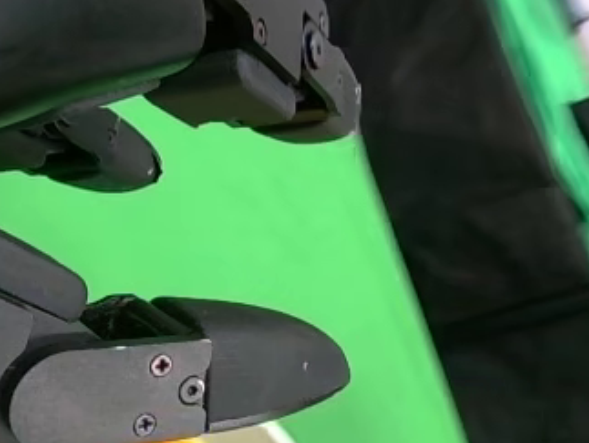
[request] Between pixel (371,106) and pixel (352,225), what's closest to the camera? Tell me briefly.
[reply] Of pixel (371,106) and pixel (352,225), the shallower in depth is pixel (352,225).
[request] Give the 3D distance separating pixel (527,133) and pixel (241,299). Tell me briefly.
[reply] From pixel (527,133) to pixel (241,299) it is 54.3 centimetres.
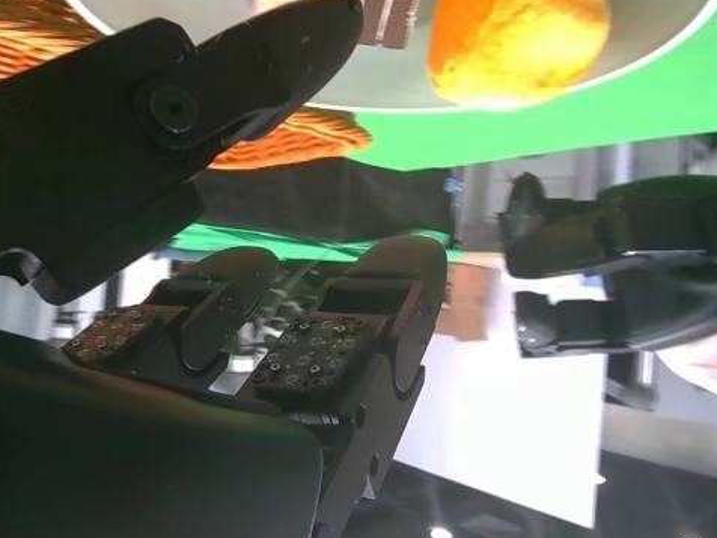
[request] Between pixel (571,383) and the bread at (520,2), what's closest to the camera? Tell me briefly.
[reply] Of pixel (571,383) and the bread at (520,2), the shallower in depth is the bread at (520,2).
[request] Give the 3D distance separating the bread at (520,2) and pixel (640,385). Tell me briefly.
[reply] From the bread at (520,2) to pixel (640,385) it is 270.6 centimetres.
